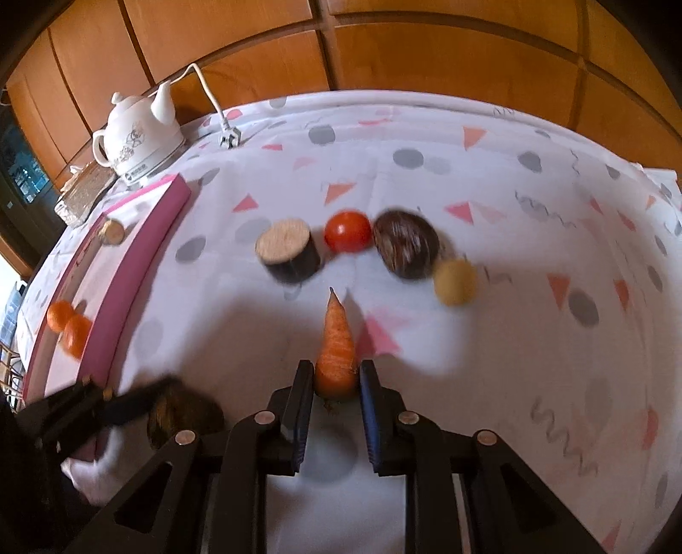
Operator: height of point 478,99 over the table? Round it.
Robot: 0.04m
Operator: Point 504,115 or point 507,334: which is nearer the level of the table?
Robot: Point 507,334
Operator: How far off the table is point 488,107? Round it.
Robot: 0.03m
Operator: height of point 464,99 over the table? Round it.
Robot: 0.03m
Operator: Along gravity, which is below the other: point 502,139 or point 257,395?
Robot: Point 257,395
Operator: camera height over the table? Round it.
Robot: 0.13m
